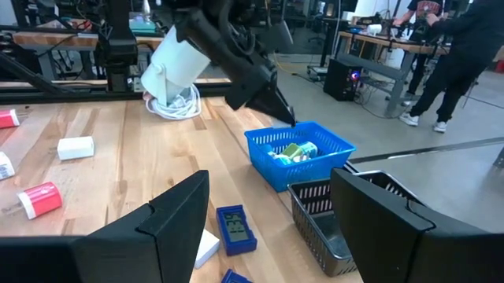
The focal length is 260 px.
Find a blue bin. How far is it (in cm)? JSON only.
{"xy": [280, 174], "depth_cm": 36.5}
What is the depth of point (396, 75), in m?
2.952
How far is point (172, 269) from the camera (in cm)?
6.9
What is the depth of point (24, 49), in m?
1.457
